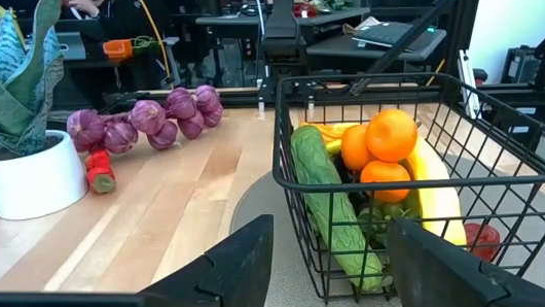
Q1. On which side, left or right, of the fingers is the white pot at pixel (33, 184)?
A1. Horizontally, the white pot at pixel (33, 184) is offset from the gripper to the left.

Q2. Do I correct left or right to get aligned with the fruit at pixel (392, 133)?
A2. With respect to the fingers, the fruit at pixel (392, 133) is located on the right.

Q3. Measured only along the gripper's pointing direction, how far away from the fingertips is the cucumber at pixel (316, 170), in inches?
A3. The along-axis distance from the fingertips to the cucumber at pixel (316, 170) works out to 7.5 inches.

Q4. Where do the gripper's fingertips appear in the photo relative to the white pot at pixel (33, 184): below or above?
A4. The gripper's fingertips appear below the white pot at pixel (33, 184) in the photo.

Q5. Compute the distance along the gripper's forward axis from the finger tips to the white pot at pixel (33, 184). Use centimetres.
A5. Projected onto the approach axis, the distance from the fingertips to the white pot at pixel (33, 184) comes to 24.5 centimetres.

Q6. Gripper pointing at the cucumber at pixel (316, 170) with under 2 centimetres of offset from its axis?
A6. no

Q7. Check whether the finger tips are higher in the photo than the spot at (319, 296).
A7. Yes.

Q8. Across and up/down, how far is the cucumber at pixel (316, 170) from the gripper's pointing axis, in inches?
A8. The in-plane displacement from the gripper axis to the cucumber at pixel (316, 170) amounts to 0.1 inches right and 1.8 inches down.

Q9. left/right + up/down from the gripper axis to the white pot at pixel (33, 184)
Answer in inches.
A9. The sideways and vertical offset from the gripper's axis to the white pot at pixel (33, 184) is 12.3 inches left and 3.3 inches down.

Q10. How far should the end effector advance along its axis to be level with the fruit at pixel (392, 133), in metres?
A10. The approach-axis offset between the TCP and the fruit at pixel (392, 133) is 0.185 metres.

